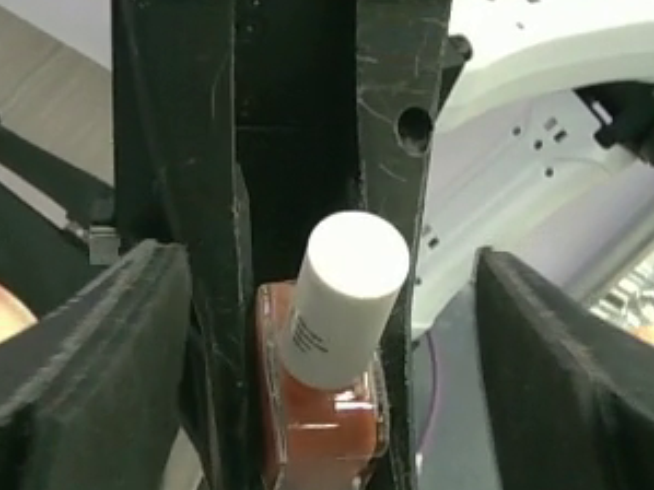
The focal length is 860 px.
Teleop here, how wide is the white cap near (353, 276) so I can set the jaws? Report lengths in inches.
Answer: 0.6 inches
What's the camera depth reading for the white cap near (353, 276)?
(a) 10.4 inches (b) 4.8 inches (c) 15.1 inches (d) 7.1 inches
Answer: (b)
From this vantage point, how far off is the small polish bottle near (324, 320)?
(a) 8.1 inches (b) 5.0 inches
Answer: (b)
